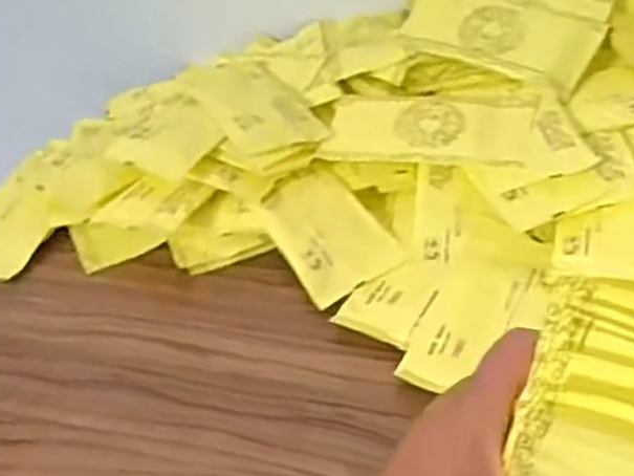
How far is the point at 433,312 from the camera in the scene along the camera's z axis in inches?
20.95

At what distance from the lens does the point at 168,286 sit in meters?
0.606

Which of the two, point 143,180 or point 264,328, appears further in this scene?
point 143,180

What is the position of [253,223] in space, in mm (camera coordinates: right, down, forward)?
(-53, -12, 610)

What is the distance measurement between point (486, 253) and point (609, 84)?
200mm

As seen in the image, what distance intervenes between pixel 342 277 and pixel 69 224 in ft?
0.834

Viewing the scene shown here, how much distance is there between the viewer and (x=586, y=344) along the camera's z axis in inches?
11.29

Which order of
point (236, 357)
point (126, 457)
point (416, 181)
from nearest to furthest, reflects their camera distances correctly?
point (126, 457) < point (236, 357) < point (416, 181)

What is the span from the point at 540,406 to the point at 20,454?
1.136 feet

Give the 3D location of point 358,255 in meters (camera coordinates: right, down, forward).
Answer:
(0.033, 0.014, 0.585)

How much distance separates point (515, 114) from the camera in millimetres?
618

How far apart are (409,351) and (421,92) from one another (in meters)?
0.286

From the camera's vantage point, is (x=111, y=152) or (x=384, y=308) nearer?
(x=384, y=308)

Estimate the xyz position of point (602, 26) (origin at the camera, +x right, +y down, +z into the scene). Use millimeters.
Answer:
(254, -188, 655)

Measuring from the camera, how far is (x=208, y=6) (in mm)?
1121

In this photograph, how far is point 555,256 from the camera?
55.5 cm

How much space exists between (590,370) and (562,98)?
1.316 ft

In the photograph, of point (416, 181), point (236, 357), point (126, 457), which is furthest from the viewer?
point (416, 181)

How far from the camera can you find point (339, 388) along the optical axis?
1.646 feet

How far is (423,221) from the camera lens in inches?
23.47

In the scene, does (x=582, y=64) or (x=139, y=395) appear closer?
(x=139, y=395)

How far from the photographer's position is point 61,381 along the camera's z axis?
1.710 feet

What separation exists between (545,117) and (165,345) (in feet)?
1.166
